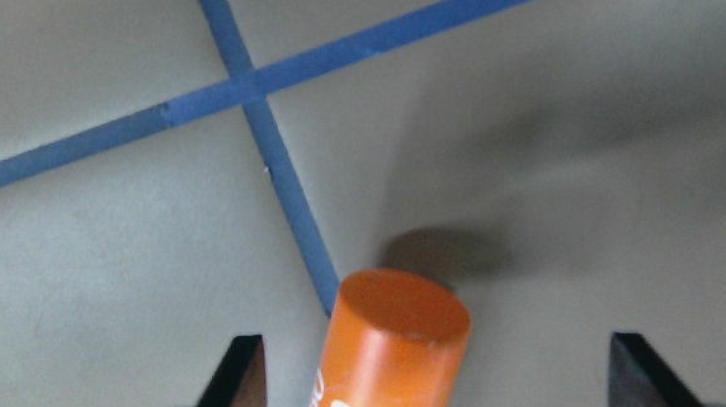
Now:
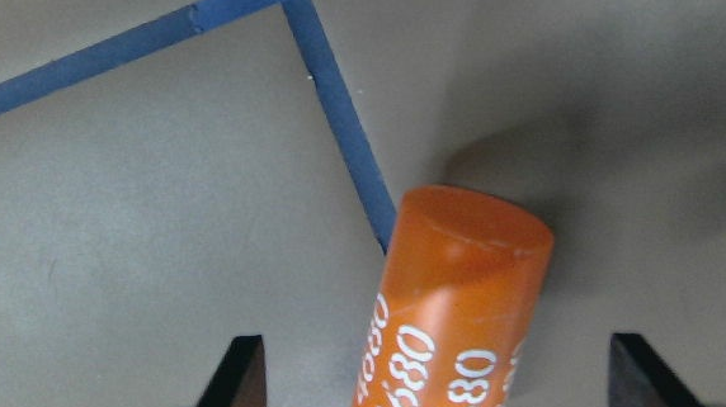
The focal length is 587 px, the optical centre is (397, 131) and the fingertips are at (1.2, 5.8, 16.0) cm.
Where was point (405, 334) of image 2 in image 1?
out of view
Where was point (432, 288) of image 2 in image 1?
[359, 372]
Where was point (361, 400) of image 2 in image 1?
out of view
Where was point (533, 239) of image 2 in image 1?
[452, 329]
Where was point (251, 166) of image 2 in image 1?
[215, 244]
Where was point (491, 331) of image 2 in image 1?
out of view
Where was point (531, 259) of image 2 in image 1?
[447, 349]
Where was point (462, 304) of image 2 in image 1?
[385, 387]
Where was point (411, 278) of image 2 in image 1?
[343, 362]
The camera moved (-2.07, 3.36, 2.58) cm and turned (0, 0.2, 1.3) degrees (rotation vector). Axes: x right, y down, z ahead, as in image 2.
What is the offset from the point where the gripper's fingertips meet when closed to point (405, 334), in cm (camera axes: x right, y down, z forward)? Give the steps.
Match in image 1: out of view, so can't triangulate
Estimated depth ≈ 16.6 cm
Right of the camera = (x − centre x) × depth ÷ focal length = (405 − 397) × 16.6 ÷ 587 = 0.2 cm
Down from the camera = (y − centre y) × depth ÷ focal length = (334 − 131) × 16.6 ÷ 587 = 5.7 cm
Offset = (right, down, depth) − fingertips = (0.2, 5.7, 16.6) − (1.2, 5.8, 16.0) = (-1.0, -0.1, 0.6) cm
Is that point where the fingertips would close? maybe
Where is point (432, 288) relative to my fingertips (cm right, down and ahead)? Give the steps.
Match in image 1: (359, 372)
Lens distortion: small
With the camera's turn undone = (359, 372) rotated by (0, -0.2, -1.3) degrees = (362, 373)
Shift in y = 373 − 288 = 85 px
Pixels from centre = 373 − 131 = 242 px
Depth = (focal length × move down − pixels from centre × move ahead) ÷ shift = (587 × 3.36 − 242 × 2.58) ÷ 85 = (1972.32 − 624.36) ÷ 85 = 1347.96 ÷ 85 = 15.9 cm
Right of the camera = (x − centre x) × depth ÷ focal length = (432 − 397) × 15.9 ÷ 587 = 0.9 cm
Down from the camera = (y − centre y) × depth ÷ focal length = (288 − 131) × 15.9 ÷ 587 = 4.3 cm
Offset = (right, down, depth) − fingertips = (0.9, 4.3, 15.9) − (1.2, 5.8, 16.0) = (-0.3, -1.5, -0.1) cm
Is that point where the fingertips would close? maybe
